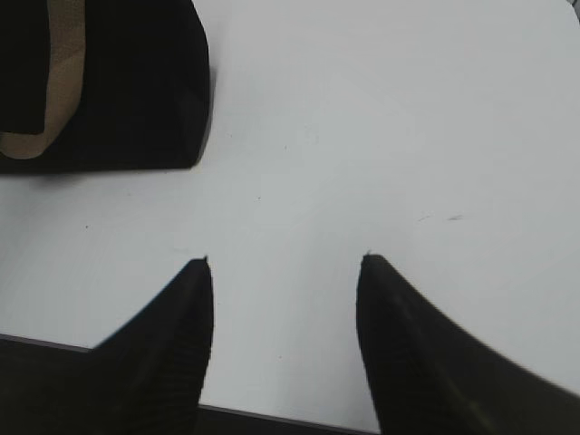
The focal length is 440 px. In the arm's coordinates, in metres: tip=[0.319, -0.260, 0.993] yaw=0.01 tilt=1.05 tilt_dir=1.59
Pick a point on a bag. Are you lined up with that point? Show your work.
Bag: pixel (136, 91)
Spot straight below the gripper: (287, 427)
Error right in the picture ≈ -0.118 m
Error up in the picture ≈ 0.234 m
Picture right, in the arm's axes = (cos(yaw), sin(yaw)) = (cos(0.01), sin(0.01)) = (1.000, 0.010)
Picture up, in the arm's axes = (-sin(yaw), cos(yaw)) = (-0.010, 1.000)
Move = error right × picture right + error up × picture up = -0.118 × (1.000, 0.010) + 0.234 × (-0.010, 1.000) = (-0.120, 0.233) m
Goal = tip + move = (0.319, -0.260) + (-0.120, 0.233) = (0.199, -0.027) m
Distance to move = √((-0.120)² + 0.233²) = 0.262 m
Lined up (within 0.02 m)? 0.262 ≥ 0.02, so no
